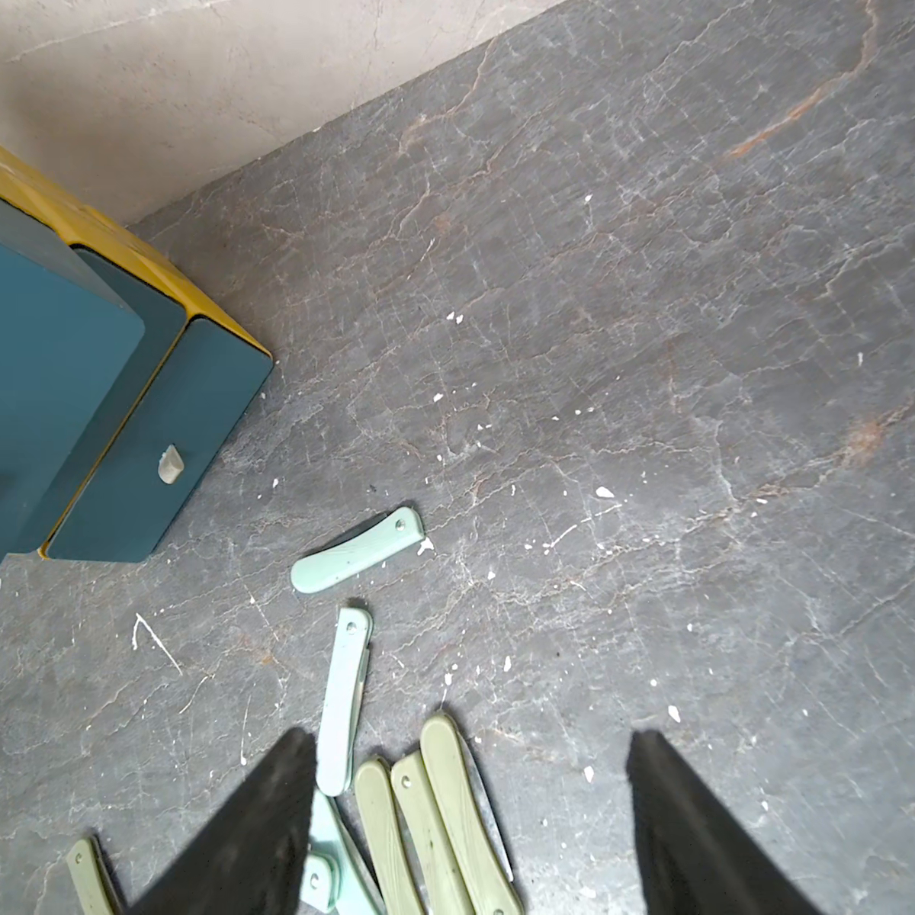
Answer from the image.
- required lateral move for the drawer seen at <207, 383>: left
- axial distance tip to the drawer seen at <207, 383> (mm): 278
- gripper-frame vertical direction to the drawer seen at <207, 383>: down
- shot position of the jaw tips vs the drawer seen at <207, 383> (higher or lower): lower
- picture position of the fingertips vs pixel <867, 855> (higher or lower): higher
